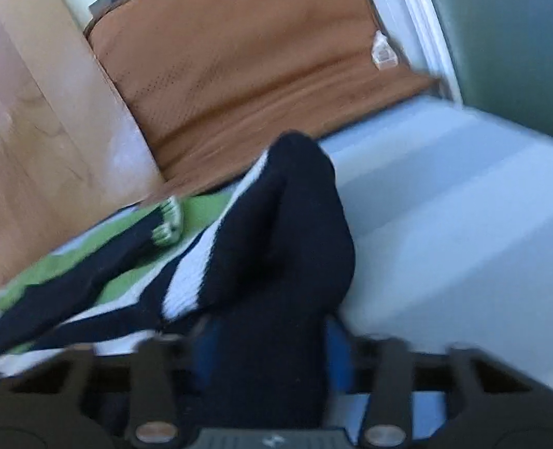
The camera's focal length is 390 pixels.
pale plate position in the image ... pale plate not visible
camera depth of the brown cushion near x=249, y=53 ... 341 mm
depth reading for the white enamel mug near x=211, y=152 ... white enamel mug not visible
